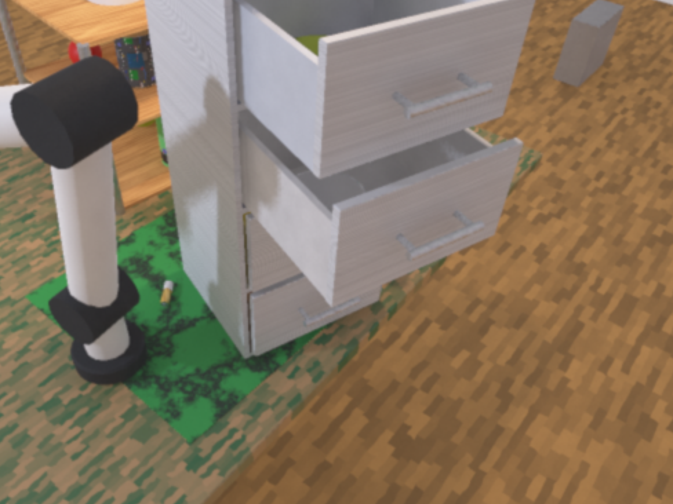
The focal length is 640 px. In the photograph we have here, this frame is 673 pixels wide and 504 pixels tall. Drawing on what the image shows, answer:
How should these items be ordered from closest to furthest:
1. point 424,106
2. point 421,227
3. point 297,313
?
point 424,106 → point 421,227 → point 297,313

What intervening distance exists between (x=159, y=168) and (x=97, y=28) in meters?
0.349

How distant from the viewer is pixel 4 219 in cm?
121.8

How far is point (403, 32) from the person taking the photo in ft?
1.854

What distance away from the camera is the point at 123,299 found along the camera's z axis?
897mm

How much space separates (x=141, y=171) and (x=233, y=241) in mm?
583

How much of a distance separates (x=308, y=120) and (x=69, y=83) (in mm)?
239

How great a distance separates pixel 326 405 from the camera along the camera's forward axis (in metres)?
1.998

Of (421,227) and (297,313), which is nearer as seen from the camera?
(421,227)

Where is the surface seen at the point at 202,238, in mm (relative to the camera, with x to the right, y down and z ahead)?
(-207, -20, 979)

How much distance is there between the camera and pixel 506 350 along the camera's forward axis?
221.4 centimetres

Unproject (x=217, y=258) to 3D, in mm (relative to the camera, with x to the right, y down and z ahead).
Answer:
(-178, 10, 947)

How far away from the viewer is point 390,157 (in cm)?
90.9

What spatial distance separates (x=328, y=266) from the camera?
2.179 ft

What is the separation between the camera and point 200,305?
108.8 cm

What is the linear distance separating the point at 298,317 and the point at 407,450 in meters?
1.059
